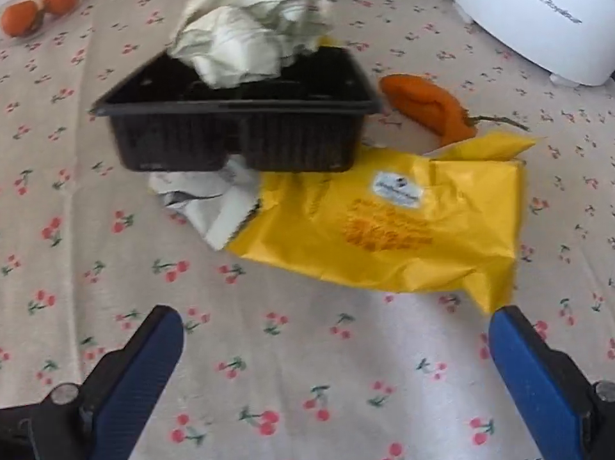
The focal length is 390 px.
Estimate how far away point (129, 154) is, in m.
0.145
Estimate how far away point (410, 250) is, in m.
0.156
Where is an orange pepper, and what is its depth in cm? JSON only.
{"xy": [429, 105], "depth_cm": 23.4}
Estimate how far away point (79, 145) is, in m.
0.207
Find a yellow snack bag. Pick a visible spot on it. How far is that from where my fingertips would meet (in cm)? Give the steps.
Where the fingertips would meet: at (333, 306), depth: about 13.1 cm
Yellow snack bag: at (396, 222), depth: about 17.0 cm
Forward = object depth - fingertip depth = 17.0 - 13.1 = 3.9 cm
Right of the fingertips: about 2.7 cm
Down from the fingertips: about -2.7 cm
Distance = sqrt(forward^2 + right^2 + down^2) = sqrt(3.9^2 + 2.7^2 + (-2.7)^2) = 5.5 cm
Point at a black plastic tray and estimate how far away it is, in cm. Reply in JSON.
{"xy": [237, 120], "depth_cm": 14.2}
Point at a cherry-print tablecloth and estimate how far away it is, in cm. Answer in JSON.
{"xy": [287, 440], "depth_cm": 15.3}
